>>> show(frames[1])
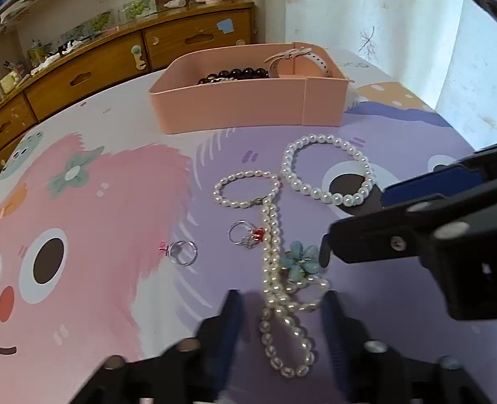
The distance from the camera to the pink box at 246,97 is 8 inches.
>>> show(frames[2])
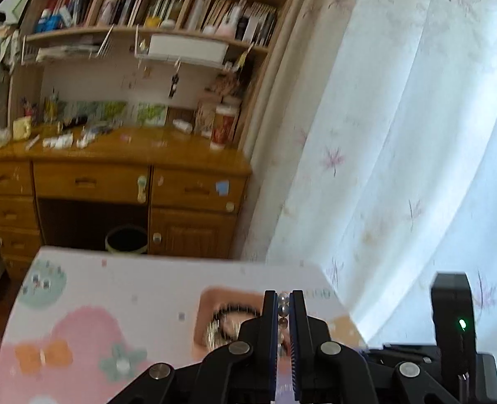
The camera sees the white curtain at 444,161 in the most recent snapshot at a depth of 12 inches.
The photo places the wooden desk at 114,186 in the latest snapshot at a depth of 32 inches.
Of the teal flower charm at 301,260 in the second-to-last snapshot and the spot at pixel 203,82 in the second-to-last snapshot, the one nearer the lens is the teal flower charm at 301,260 in the second-to-last snapshot.
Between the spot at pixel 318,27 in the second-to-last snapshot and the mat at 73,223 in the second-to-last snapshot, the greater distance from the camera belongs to the spot at pixel 318,27 in the second-to-last snapshot.
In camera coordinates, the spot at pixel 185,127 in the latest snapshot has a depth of 47 inches.
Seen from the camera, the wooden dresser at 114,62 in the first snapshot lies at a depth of 26 inches.
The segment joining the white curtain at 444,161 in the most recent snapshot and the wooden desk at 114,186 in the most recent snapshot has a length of 36 inches.
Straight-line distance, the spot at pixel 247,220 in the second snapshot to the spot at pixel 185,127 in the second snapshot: 23 inches.
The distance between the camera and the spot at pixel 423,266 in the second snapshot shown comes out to 13 inches.
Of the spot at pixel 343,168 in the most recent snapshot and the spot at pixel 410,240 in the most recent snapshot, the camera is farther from the spot at pixel 343,168 in the most recent snapshot.
